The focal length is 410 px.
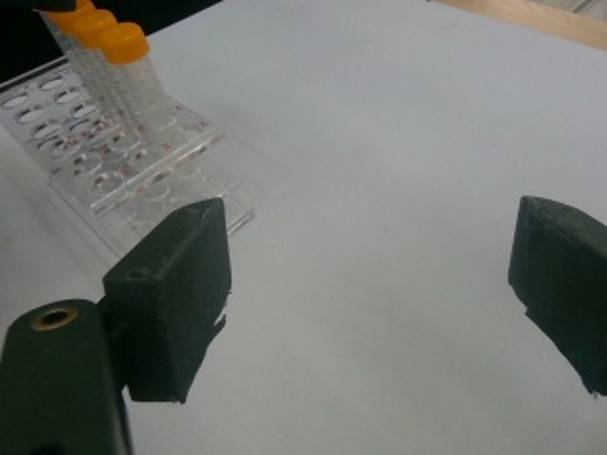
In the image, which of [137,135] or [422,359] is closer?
[422,359]

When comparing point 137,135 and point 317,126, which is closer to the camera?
point 137,135

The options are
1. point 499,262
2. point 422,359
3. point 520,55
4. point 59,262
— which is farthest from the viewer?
point 520,55

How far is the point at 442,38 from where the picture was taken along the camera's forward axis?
39.3 cm

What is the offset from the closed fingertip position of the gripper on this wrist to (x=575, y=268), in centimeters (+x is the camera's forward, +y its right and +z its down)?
(-3.7, 3.3, 0.1)

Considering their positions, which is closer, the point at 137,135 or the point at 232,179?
the point at 137,135

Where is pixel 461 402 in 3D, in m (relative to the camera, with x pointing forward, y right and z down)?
(0.189, 0.075, 0.083)

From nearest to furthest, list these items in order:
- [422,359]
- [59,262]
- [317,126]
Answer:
[422,359] < [59,262] < [317,126]

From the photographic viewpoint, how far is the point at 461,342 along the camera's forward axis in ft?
0.678

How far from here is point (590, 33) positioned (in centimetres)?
39.8

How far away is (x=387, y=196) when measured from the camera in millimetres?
276

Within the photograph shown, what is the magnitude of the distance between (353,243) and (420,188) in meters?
0.064

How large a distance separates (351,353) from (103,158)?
167mm

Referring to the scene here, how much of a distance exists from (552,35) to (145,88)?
40.3 cm

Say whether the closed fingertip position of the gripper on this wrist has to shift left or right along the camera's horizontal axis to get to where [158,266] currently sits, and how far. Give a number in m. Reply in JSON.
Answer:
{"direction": "left", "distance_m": 0.044}

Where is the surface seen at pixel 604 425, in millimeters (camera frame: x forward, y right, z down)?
(172, 135, 89)

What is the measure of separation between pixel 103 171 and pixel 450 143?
0.229 m

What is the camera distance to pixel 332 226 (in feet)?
0.875

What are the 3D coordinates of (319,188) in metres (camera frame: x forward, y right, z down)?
(0.289, 0.012, -0.027)

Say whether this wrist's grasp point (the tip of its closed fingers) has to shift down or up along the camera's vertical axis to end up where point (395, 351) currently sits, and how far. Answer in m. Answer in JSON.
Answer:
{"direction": "down", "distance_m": 0.058}

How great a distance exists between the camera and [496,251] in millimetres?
237

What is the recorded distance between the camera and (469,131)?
30.5cm

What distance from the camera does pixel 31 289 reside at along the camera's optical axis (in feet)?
0.880

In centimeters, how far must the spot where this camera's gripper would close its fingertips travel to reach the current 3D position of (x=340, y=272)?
13.5

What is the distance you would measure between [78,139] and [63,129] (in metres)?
0.015

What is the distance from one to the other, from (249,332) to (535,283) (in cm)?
17.0

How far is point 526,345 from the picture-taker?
20.0 centimetres
